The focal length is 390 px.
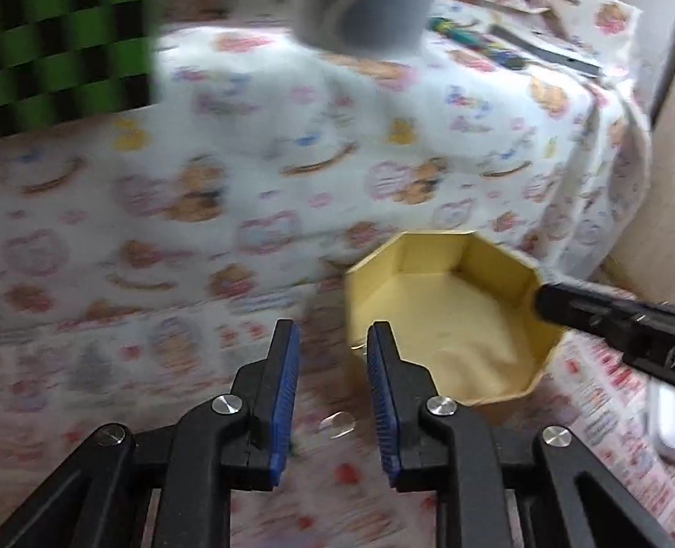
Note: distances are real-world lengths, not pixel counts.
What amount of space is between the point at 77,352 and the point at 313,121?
188 millimetres

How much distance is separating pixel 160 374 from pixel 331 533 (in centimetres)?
12.3

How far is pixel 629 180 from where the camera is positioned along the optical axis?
299 mm

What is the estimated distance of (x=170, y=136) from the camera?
0.476 ft

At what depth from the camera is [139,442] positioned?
0.070 m

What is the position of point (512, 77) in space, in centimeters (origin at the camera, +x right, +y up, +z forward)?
(10.6, 11.4, 19.2)

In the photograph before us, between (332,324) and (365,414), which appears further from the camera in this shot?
(332,324)

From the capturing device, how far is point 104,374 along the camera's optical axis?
18.6cm

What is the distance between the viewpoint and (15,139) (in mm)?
112

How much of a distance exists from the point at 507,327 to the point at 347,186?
0.458 ft

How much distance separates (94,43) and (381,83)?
0.124 m

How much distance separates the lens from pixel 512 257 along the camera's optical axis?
0.749ft

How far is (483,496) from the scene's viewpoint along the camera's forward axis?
0.178 ft

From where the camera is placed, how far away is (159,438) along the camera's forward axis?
7.2 cm

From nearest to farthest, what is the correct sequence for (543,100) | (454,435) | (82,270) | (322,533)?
(454,435)
(322,533)
(82,270)
(543,100)

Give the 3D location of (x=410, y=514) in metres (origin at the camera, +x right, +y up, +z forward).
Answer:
(0.036, -0.120, 0.162)

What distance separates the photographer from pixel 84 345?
193 mm

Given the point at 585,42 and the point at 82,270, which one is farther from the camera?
the point at 585,42

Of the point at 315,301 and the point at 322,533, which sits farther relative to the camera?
the point at 315,301

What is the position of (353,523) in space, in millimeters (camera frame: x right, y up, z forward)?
(8, -119, 157)

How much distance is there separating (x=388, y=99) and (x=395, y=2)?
50 millimetres

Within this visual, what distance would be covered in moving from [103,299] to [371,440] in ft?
0.567

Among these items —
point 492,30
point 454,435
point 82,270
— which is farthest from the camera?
point 492,30
